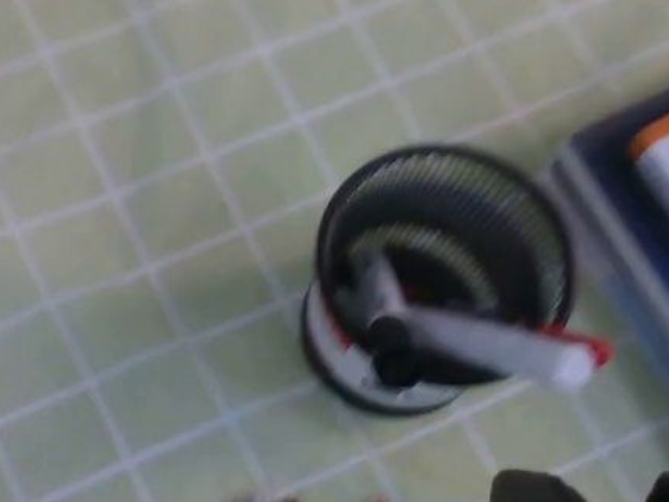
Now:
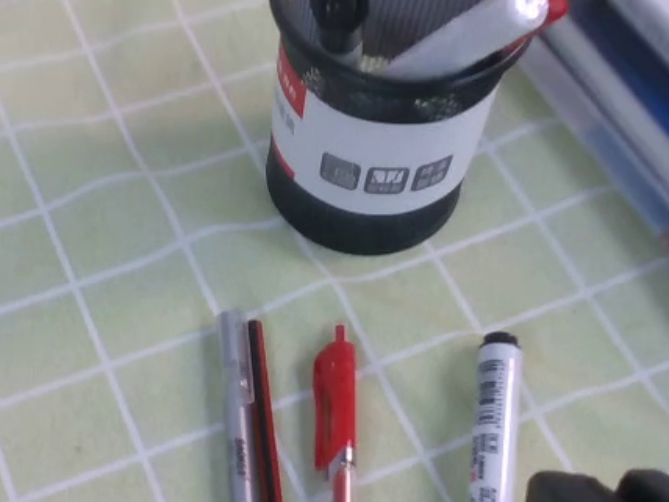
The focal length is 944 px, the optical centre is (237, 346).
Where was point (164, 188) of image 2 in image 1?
[205, 351]
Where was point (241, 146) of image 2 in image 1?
[274, 301]
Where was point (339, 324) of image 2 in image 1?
[380, 499]
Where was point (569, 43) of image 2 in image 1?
[590, 197]
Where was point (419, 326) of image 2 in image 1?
[449, 493]
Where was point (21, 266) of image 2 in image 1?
[77, 445]
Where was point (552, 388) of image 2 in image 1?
out of view
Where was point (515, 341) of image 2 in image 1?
out of view
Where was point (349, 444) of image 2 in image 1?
out of view
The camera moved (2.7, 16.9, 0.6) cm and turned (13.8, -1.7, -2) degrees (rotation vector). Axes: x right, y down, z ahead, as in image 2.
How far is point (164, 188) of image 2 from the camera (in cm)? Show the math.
Same point in image 1: (205, 351)
Lens distortion: small
With the camera's turn undone = (205, 351) rotated by (-13.8, 1.7, 2) degrees = (228, 582)
Parallax in y = 582 − 188 = 394 px
Pixels from centre = 582 − 346 = 236 px
Depth = (focal length × move down − pixels from centre × move ahead) ÷ parallax = (944 × 16.9 − 236 × 0.6) ÷ 394 = (15953.6 − 141.6) ÷ 394 = 15812 ÷ 394 = 40.1 cm
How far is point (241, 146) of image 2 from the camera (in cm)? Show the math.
Same point in image 1: (274, 301)
Lens distortion: small
With the camera's turn undone = (274, 301) rotated by (-13.8, 1.7, 2) degrees = (301, 533)
Parallax in y = 533 − 146 = 387 px
Pixels from centre = 533 − 346 = 187 px
Depth = (focal length × move down − pixels from centre × move ahead) ÷ parallax = (944 × 16.9 − 187 × 0.6) ÷ 387 = (15953.6 − 112.2) ÷ 387 = 15841.4 ÷ 387 = 40.9 cm
